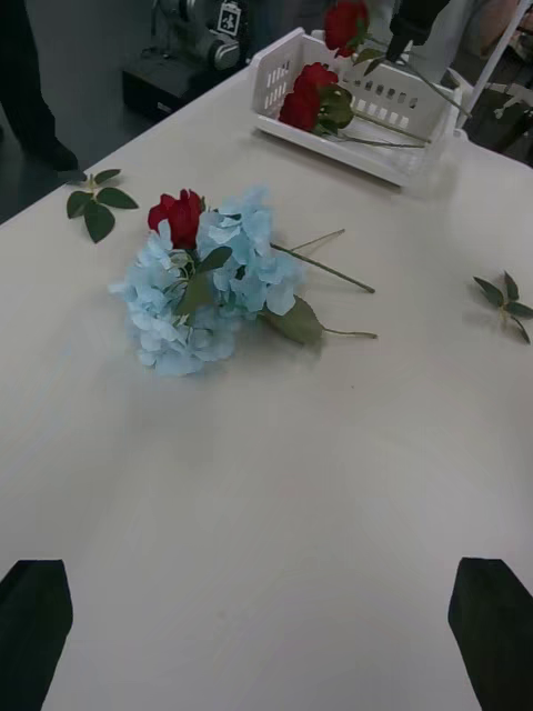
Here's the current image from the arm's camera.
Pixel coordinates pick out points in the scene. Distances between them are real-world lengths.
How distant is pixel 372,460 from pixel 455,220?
536 millimetres
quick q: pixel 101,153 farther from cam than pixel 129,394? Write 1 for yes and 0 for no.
1
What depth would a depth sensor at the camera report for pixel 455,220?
Maybe 779 millimetres.
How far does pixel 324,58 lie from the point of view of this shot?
Its depth is about 905 millimetres.
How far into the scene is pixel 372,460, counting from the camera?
Close to 448 millimetres.
